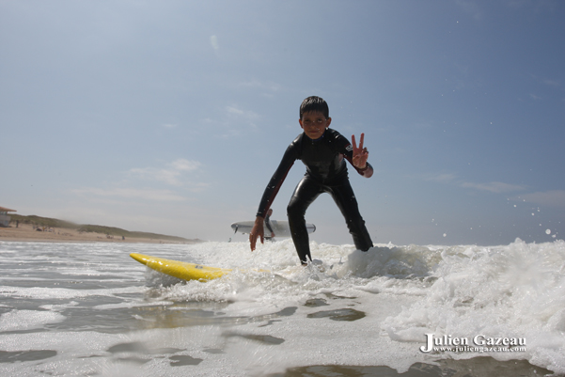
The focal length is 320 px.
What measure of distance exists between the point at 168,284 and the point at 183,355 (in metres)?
2.11

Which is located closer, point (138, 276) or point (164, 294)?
point (164, 294)

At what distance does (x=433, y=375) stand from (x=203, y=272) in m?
2.53

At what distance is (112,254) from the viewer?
966 centimetres

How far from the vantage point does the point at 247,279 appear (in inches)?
113

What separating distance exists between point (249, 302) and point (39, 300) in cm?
165

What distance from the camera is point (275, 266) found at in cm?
459

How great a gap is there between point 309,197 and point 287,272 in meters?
0.93

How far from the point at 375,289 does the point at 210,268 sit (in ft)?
5.70

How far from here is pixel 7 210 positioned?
31422mm

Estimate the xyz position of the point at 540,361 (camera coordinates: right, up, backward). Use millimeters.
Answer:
(941, -632, -1177)

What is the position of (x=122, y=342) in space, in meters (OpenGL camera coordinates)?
(-0.74, -0.72, -1.50)

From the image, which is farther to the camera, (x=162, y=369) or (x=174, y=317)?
(x=174, y=317)

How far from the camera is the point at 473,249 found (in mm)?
4488

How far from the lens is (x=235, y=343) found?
149cm

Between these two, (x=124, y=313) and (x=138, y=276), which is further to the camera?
(x=138, y=276)

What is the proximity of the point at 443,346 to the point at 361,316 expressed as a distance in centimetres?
58

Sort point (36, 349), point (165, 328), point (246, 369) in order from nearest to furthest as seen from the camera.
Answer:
point (246, 369) < point (36, 349) < point (165, 328)

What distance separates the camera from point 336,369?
1198 millimetres

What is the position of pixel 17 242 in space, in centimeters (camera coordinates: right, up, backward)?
(-1321, -267, -1605)

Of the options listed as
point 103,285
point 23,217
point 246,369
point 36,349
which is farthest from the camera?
point 23,217

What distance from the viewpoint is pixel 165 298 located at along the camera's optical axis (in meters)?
2.63

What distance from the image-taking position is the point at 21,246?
11.9 meters
